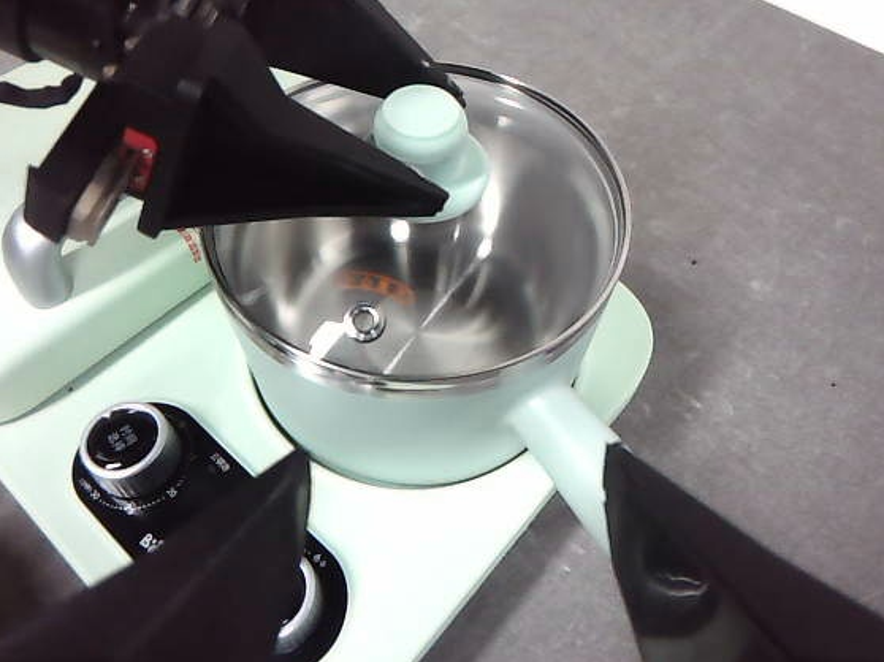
- The gripper tips — how far from the knob at <420, 117>? A rough figure will do. Tell me briefly.
- The Euclidean distance from the gripper fingertips to the knob at <420, 117> is 5 inches.
